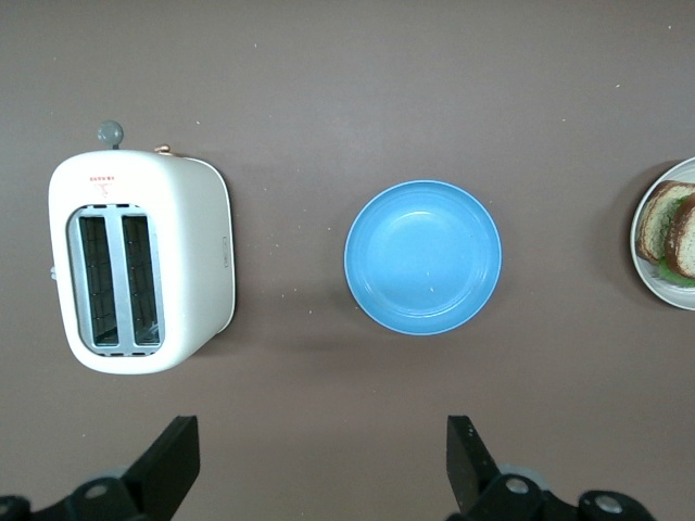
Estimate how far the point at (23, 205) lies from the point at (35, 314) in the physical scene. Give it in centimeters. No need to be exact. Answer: 15
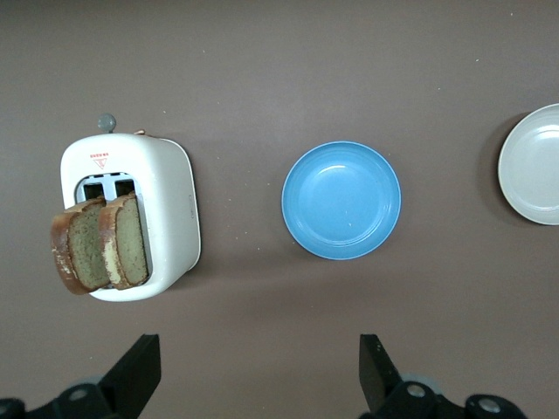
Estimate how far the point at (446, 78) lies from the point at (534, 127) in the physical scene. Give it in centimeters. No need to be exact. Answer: 17
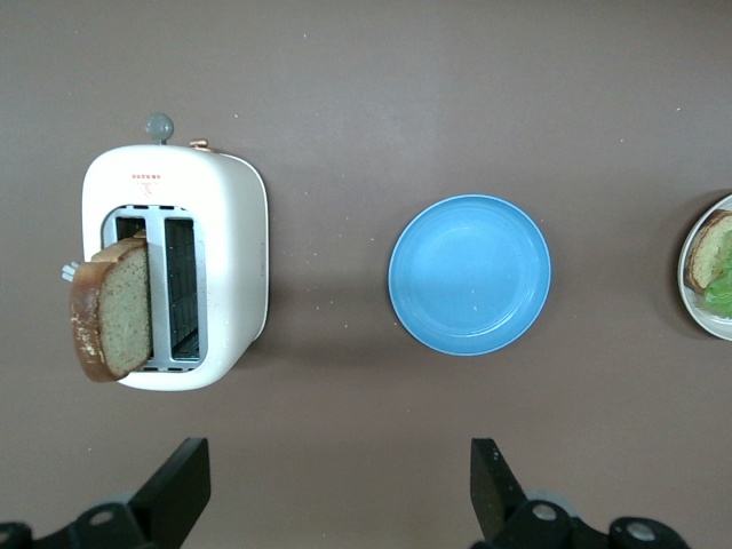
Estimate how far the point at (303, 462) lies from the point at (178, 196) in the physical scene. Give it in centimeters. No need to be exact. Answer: 40
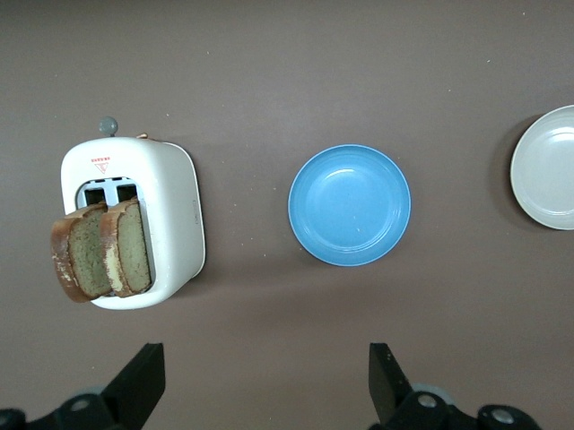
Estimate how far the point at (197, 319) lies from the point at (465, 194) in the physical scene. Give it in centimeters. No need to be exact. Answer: 51
